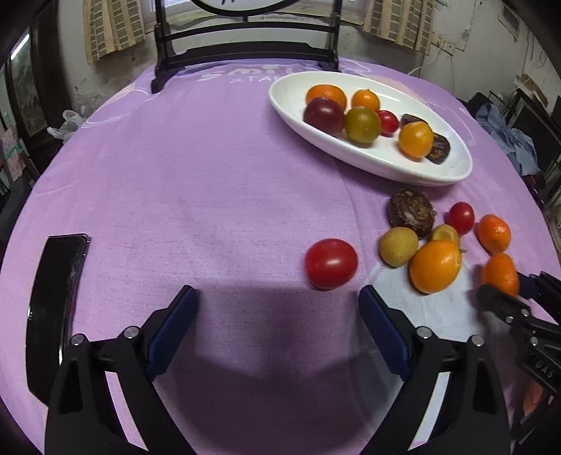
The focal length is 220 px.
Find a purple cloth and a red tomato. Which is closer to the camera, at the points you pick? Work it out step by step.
Purple cloth: at (210, 175), depth ≈ 16.4 cm
Red tomato: at (330, 263), depth ≈ 10.8 cm
Comparison: 10.8 < 16.4
Closer: red tomato
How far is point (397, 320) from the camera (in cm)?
7.6
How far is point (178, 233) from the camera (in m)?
0.134
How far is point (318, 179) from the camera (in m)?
0.167
